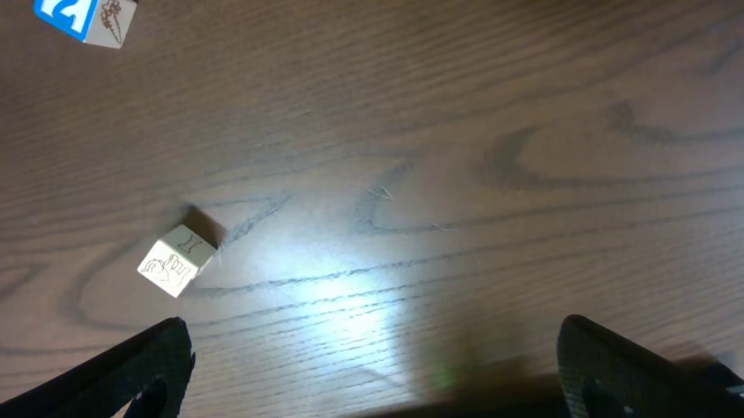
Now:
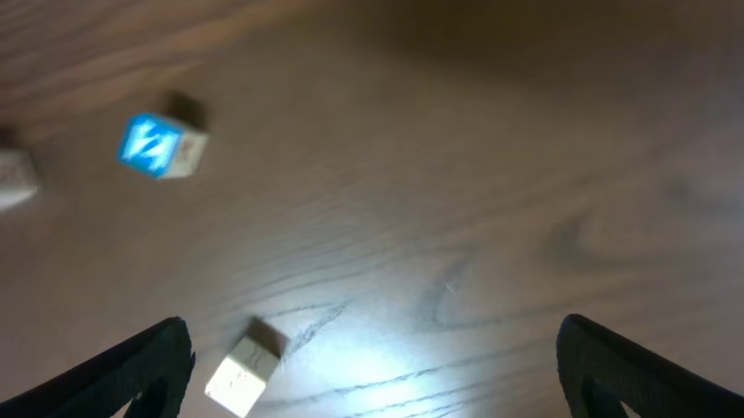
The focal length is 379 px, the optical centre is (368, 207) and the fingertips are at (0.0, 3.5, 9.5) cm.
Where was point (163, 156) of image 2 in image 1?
[84, 16]
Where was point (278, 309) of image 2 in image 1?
[216, 200]
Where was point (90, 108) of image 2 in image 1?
out of view
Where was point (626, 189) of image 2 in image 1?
[572, 110]
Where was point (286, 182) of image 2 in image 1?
[227, 67]
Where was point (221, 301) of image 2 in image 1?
[157, 187]
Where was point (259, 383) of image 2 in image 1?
[192, 268]
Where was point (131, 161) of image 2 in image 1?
[53, 17]
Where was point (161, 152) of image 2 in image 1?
[80, 11]
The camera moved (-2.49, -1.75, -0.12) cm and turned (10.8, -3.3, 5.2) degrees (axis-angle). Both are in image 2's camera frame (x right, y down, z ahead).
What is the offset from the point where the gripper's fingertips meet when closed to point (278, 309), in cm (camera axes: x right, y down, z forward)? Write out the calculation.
In image 1: (216, 200)
Lens distortion: small
Without the rotation = (216, 200) rotated by (-10.8, 3.3, -5.2) degrees = (242, 284)
Parallax in x = 242 - 278 = -36 px
Pixels from centre = 242 - 368 = -126 px
Depth = (focal length · move right - pixels from centre · move ahead) / parallax = (379 · (-2.49) - (-126) · (-0.12)) / (-36) = (-943.71 - 15.12) / (-36) = -958.83 / (-36) = 26.6 cm
Right of the camera = (x - centre x) · depth / focal length = (278 - 368) · 26.6 / 379 = -6.3 cm
Down from the camera = (y - centre y) · depth / focal length = (309 - 207) · 26.6 / 379 = 7.2 cm
Offset = (right, down, depth) - fingertips = (-6.3, 7.2, 26.6) - (0.0, 3.5, 9.5) = (-6.3, 3.7, 17.1) cm
Would the fingertips close on that exact spot? no
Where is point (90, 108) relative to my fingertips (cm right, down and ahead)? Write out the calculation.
In image 1: out of view, so can't triangulate
Depth ≈ 25.2 cm
Right of the camera ≈ -18.8 cm
Down from the camera ≈ -6.7 cm
Offset = (right, down, depth) - fingertips = (-18.8, -6.7, 25.2) - (0.0, 3.5, 9.5) = (-18.8, -10.2, 15.7) cm
Would the fingertips close on that exact spot? no
